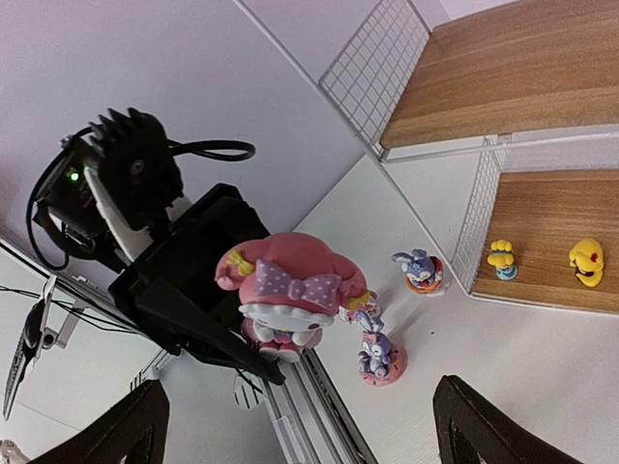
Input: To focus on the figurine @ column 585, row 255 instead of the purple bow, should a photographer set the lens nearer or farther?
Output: Farther
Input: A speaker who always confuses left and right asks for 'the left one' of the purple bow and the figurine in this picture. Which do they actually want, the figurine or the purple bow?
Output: The figurine
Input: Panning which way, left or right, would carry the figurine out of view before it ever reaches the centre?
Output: Left
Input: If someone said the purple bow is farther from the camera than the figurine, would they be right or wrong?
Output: Wrong
